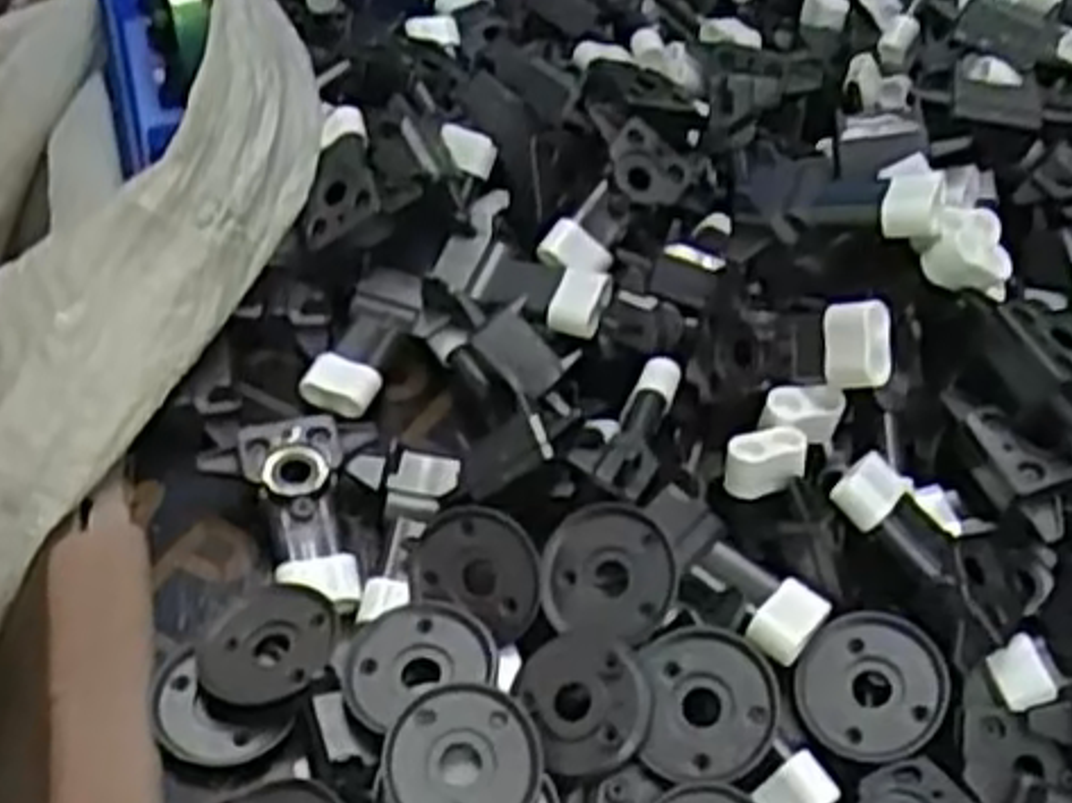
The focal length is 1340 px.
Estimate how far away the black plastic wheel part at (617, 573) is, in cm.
39.3
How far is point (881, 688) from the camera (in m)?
0.382
